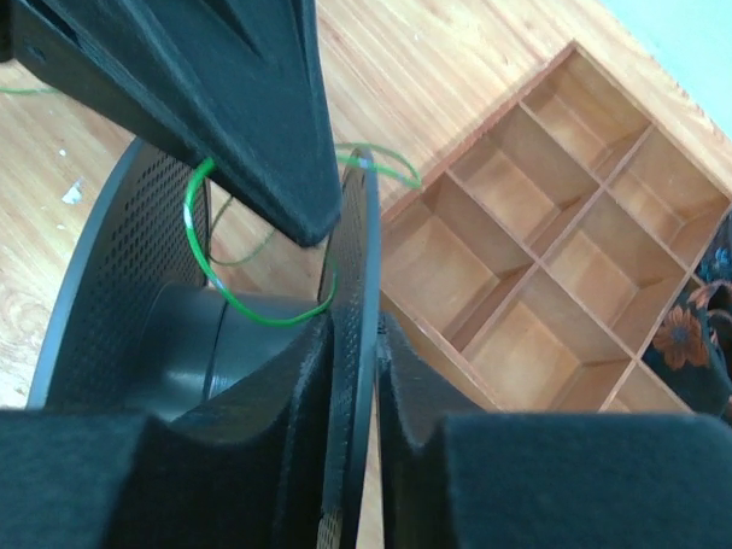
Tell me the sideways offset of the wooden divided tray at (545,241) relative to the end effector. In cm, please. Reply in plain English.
The side offset from the fingertips to the wooden divided tray at (545,241) works out to 12 cm right.

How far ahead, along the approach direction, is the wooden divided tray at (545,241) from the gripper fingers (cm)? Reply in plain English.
The approach-axis offset between the TCP and the wooden divided tray at (545,241) is 15 cm.

